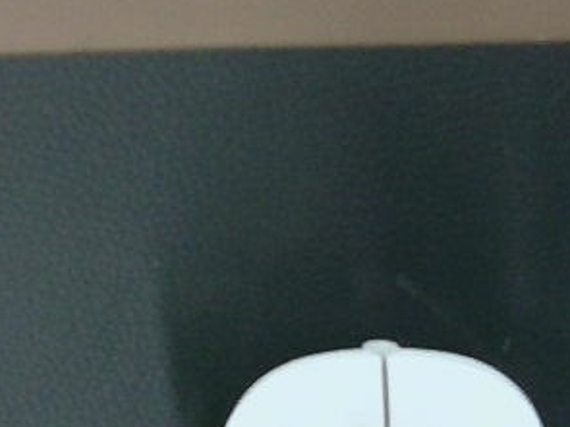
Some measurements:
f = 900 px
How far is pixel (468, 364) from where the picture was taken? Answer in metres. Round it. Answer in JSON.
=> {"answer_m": 0.14}
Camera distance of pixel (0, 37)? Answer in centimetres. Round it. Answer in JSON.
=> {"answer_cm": 14}
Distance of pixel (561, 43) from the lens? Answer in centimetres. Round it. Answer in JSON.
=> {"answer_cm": 14}
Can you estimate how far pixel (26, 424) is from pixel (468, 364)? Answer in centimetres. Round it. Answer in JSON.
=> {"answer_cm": 8}
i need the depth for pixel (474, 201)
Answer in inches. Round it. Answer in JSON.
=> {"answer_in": 6}
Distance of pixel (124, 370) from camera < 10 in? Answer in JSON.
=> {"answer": true}
